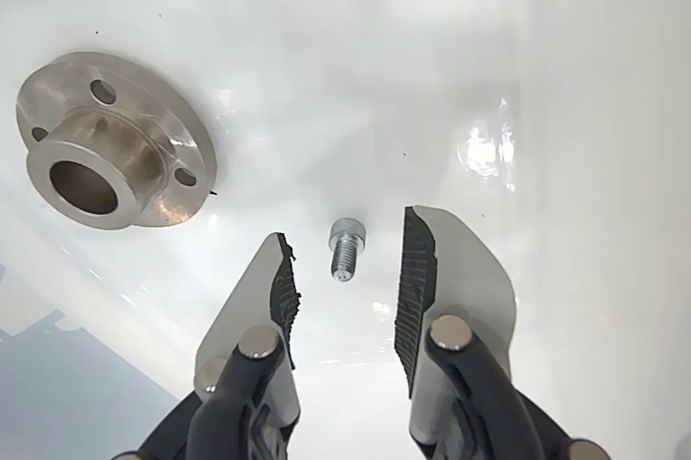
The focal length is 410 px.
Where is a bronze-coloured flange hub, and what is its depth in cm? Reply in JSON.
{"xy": [112, 151], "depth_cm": 10.4}
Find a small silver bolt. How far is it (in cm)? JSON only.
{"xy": [342, 251], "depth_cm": 13.4}
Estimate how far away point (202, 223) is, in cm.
14.7
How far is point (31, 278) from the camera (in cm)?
18.4
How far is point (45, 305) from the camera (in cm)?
19.9
